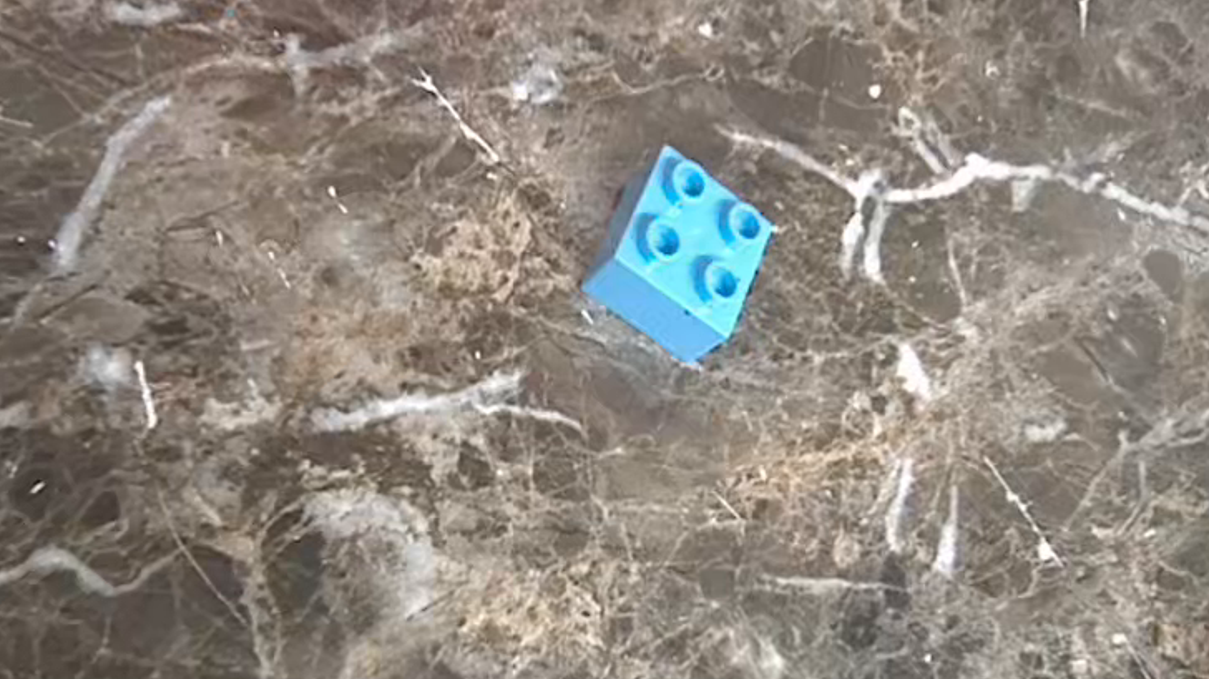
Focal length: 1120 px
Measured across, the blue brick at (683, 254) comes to 3.5 cm.
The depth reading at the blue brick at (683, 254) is 25.1 cm.
